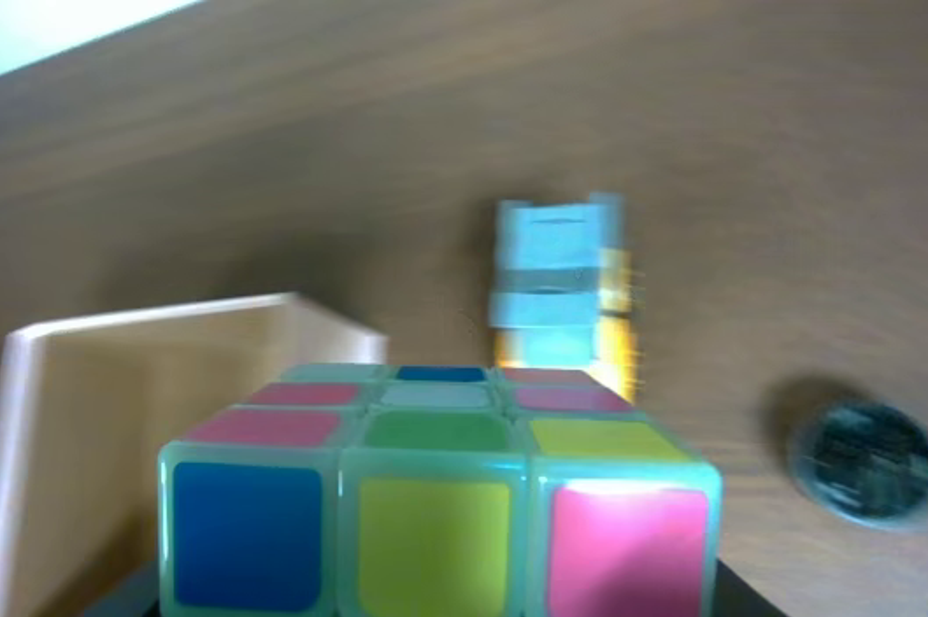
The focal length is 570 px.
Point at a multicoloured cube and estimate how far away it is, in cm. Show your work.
Position in the image: (404, 498)
Opposite edges: (162, 497), (718, 497)
Apparent size = 718 - 162 = 556 px
Actual size ≈ 5.4 cm
Distance from the camera = focal length * actual size / apparent size = 570 * 5.4 / 556 = 5.5 cm
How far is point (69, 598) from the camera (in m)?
0.323
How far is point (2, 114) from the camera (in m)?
0.574
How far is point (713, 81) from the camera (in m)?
0.321
